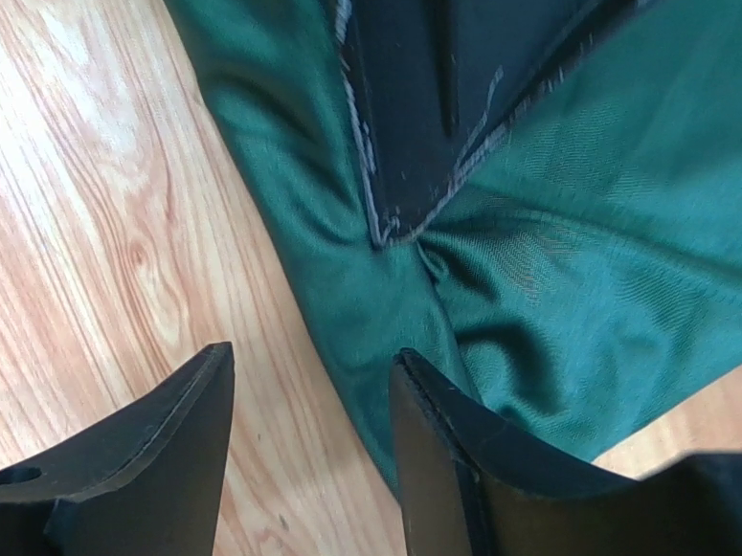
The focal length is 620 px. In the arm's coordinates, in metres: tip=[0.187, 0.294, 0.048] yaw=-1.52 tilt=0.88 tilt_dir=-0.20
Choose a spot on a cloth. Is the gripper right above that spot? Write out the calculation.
Cloth: pixel (627, 254)
Spot straight below the gripper: (276, 345)
Error right in the picture ≈ 0.120 m
Error up in the picture ≈ 0.027 m
Picture right, in the arm's axes = (cos(yaw), sin(yaw)) = (cos(-1.52), sin(-1.52)) = (0.051, -0.999)
Picture up, in the arm's axes = (-sin(yaw), cos(yaw)) = (0.999, 0.051)
Move = error right × picture right + error up × picture up = 0.120 × (0.051, -0.999) + 0.027 × (0.999, 0.051) = (0.033, -0.119) m
Goal = tip + move = (0.187, 0.294) + (0.033, -0.119) = (0.220, 0.175) m
Length of the move = √(0.033² + (-0.119)²) = 0.123 m
Lined up (within 0.02 m)? 0.123 ≥ 0.02, so no
